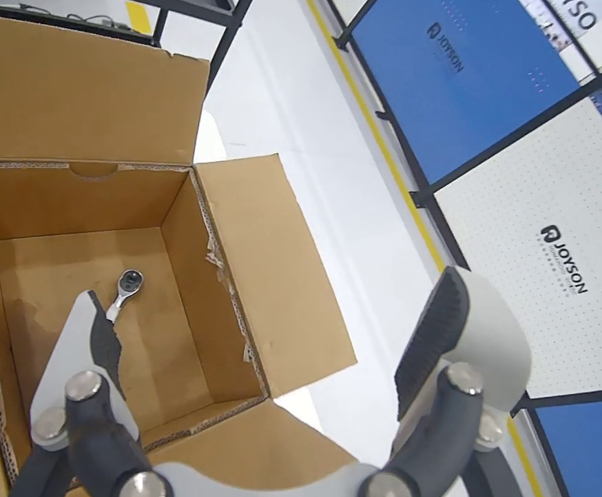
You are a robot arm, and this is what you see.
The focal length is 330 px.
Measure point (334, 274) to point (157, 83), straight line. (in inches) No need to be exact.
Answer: 52
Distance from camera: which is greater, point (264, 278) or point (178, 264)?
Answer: point (178, 264)
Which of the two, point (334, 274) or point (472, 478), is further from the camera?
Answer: point (334, 274)
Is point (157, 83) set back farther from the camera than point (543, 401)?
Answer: no
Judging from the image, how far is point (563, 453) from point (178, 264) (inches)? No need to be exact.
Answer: 99
